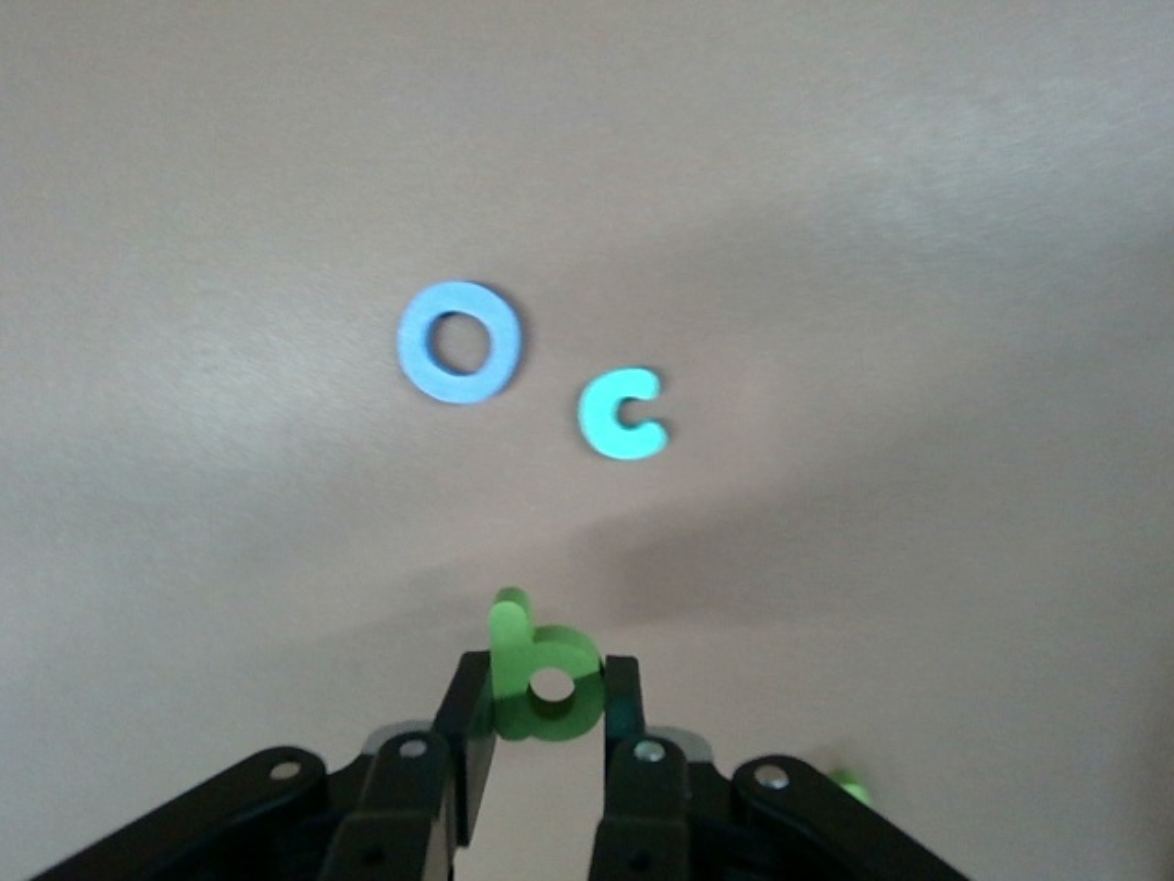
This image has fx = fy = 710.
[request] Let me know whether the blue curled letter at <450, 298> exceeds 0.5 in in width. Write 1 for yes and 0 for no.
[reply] 1
